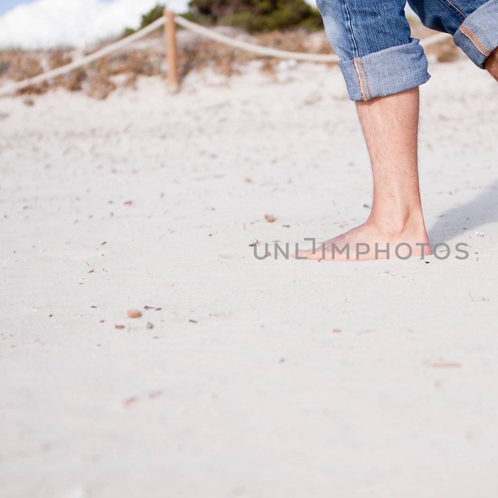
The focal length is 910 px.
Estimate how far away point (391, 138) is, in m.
1.736
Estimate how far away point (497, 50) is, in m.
1.734
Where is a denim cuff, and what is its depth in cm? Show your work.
Pixel: (385, 71)
Opposite edges: (347, 82), (426, 59)
Apparent size = sqrt((426 - 347)^2 + (82 - 59)^2) = 82 px
Real size: about 15.5 cm
Depth = focal length * real size / apparent size = 910 * 15.5 / 82 = 172.0 cm
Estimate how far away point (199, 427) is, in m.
1.213
